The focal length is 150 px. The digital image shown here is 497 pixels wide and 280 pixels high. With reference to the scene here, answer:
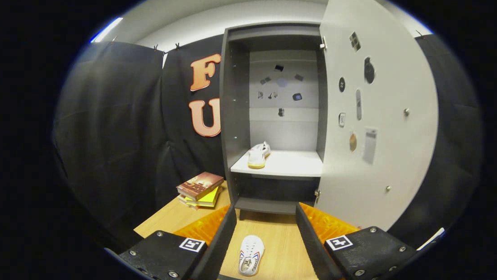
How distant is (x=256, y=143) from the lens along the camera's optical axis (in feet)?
2.432

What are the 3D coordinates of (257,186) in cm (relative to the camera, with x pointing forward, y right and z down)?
(65.7, 3.6, 24.8)

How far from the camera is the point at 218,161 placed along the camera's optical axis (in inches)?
35.05

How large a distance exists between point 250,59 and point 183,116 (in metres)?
0.559

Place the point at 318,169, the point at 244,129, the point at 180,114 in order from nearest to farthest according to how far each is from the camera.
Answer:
the point at 318,169 → the point at 244,129 → the point at 180,114

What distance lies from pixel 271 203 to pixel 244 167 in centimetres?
20.9

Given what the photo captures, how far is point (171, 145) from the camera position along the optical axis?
944mm

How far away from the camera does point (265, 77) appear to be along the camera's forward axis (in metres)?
0.636

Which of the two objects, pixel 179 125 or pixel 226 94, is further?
pixel 179 125

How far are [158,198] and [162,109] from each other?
2.394ft

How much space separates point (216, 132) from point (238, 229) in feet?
1.950

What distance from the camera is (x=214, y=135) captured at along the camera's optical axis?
0.853 meters

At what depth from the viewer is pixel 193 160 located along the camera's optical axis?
945 mm

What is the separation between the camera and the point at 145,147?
82.6 centimetres

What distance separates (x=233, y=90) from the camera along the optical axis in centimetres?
49.0

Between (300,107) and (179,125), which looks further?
(179,125)

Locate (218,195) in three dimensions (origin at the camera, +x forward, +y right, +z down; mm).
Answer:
(770, -178, 351)

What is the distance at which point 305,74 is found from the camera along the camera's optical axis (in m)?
0.577

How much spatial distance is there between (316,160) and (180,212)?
69.1 centimetres

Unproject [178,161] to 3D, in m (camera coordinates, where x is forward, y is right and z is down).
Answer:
(0.959, -0.504, 0.169)

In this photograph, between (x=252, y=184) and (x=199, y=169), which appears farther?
(x=199, y=169)

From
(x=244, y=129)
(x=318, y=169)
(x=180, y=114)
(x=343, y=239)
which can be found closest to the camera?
(x=343, y=239)

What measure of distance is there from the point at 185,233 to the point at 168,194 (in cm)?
106.8
